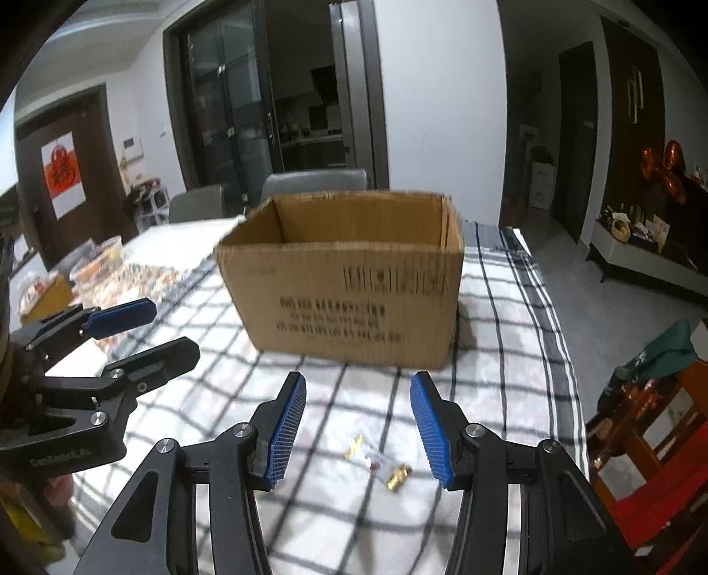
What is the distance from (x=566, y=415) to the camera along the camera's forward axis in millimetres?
212

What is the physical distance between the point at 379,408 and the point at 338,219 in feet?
0.78

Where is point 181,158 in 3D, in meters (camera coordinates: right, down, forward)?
(-1.351, -1.120, 1.537)

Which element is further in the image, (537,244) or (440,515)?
(537,244)

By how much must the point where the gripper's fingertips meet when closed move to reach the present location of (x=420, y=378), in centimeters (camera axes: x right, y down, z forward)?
(2.5, -0.5, -1.9)

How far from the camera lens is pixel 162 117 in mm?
1310

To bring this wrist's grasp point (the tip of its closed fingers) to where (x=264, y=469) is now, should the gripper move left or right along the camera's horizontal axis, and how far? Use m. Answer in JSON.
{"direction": "left", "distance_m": 0.028}

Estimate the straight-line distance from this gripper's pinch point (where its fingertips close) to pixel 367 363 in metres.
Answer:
0.18

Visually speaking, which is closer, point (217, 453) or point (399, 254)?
point (217, 453)

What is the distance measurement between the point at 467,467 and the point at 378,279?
17.1 cm

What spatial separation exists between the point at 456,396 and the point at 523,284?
259 millimetres

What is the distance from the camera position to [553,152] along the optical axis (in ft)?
7.43

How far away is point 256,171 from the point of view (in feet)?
5.32

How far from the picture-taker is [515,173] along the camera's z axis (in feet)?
8.87

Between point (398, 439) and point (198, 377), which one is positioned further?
point (198, 377)

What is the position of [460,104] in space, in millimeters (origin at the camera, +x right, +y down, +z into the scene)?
(477, -937, 954)

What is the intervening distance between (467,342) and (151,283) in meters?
0.69

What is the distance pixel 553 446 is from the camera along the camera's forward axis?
0.207 feet

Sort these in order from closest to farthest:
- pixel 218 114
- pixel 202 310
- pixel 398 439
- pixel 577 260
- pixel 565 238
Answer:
pixel 398 439 < pixel 202 310 < pixel 218 114 < pixel 577 260 < pixel 565 238

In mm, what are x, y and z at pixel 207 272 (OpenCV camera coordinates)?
(-329, -70, 528)

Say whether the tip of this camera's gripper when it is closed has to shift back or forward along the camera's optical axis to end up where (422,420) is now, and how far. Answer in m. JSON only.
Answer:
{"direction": "back", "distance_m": 0.030}

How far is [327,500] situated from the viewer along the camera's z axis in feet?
0.62

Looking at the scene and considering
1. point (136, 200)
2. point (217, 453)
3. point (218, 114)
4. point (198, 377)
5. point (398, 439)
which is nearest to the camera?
point (217, 453)

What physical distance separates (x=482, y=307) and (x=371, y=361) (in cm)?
18.5

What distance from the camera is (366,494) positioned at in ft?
0.63

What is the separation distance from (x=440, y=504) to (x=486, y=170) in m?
1.39

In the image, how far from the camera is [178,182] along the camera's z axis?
65.82 inches
